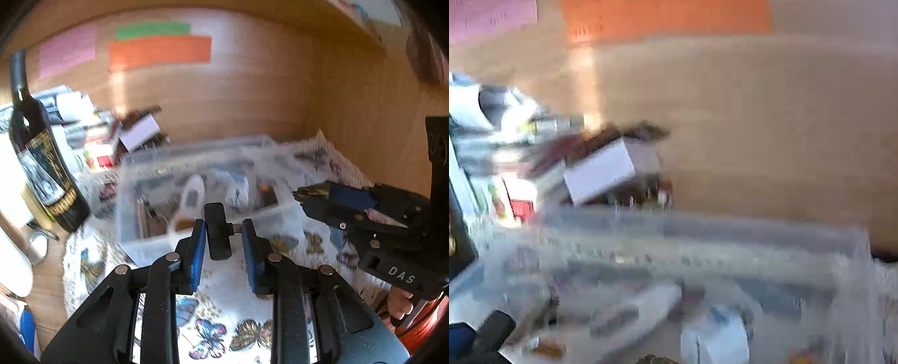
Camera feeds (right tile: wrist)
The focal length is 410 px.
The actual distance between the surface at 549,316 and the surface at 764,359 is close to 17 centimetres.
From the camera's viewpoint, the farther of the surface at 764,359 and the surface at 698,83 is the surface at 698,83.
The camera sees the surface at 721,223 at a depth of 29 centimetres.
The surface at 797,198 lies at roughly 40 centimetres from the camera.
